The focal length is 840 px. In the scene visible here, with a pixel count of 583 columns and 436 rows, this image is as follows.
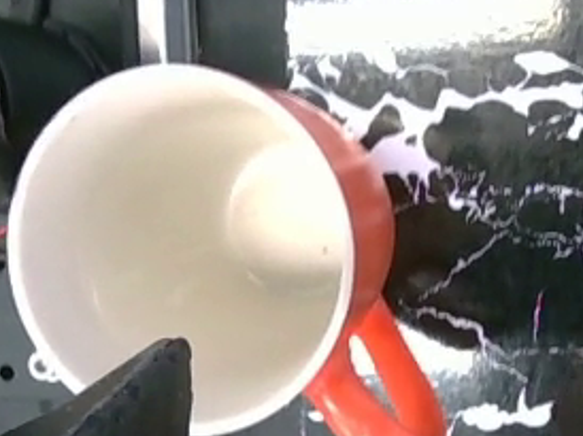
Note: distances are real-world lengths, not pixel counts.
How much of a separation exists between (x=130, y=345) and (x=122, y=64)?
113 mm

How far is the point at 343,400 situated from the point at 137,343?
0.186 ft

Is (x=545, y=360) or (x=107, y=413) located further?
(x=545, y=360)

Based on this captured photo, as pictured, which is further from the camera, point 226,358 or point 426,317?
point 426,317

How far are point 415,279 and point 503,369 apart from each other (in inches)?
1.62

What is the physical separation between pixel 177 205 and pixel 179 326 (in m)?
0.039

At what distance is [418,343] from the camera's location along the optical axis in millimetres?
276

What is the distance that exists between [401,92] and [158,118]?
0.087 metres

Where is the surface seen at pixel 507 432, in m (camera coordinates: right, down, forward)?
(0.072, 0.071, 0.269)

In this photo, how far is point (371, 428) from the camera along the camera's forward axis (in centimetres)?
20.0

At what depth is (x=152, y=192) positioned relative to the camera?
0.240m

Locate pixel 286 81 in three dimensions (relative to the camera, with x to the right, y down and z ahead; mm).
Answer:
(-1, -45, 283)

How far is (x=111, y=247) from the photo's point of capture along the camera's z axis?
0.226 m

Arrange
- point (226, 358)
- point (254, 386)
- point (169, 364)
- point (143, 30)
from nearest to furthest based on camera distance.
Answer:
1. point (169, 364)
2. point (254, 386)
3. point (226, 358)
4. point (143, 30)

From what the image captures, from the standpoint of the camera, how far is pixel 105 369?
0.204 metres

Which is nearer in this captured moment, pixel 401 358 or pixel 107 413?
pixel 107 413

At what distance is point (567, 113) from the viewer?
0.841ft

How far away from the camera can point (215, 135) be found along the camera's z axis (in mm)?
251

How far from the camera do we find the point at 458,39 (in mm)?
265

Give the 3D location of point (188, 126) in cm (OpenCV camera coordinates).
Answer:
(-2.8, -2.5, 23.5)

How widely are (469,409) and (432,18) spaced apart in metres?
0.129

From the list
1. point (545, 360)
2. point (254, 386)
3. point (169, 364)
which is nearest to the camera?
point (169, 364)

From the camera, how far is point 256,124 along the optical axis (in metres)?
0.258
